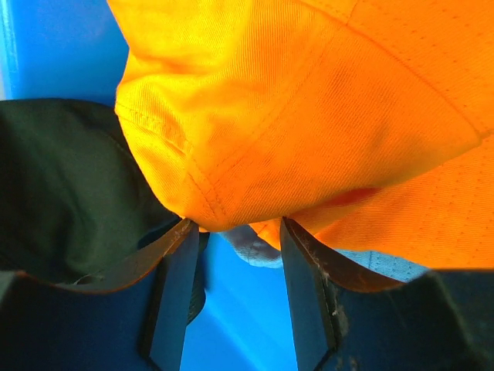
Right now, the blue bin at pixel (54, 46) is 13.3 centimetres from the gripper tips.
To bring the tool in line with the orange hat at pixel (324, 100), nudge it right.
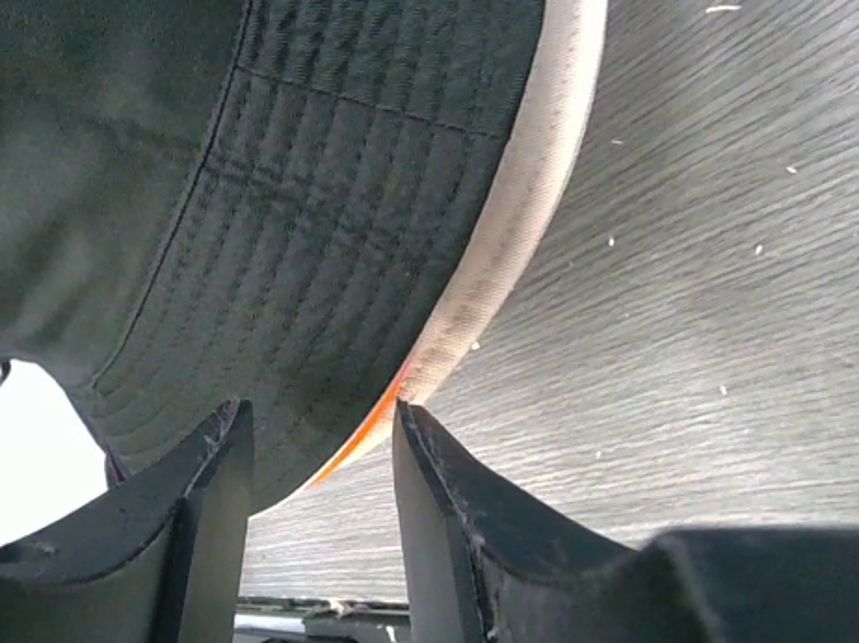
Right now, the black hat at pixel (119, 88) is 7.6 centimetres from the gripper tips.
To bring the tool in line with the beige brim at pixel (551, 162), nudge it right.
